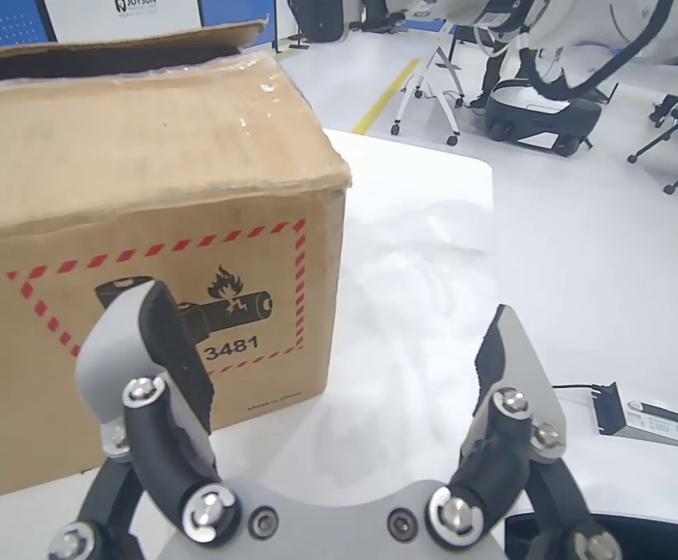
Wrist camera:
* **distance camera to point (665, 145) (m):** 2.5
* **point (306, 69) depth from viewpoint (m):** 3.7
* **lens-to-point (372, 72) distance (m):** 3.6
* **point (385, 1) depth value (m):** 0.2
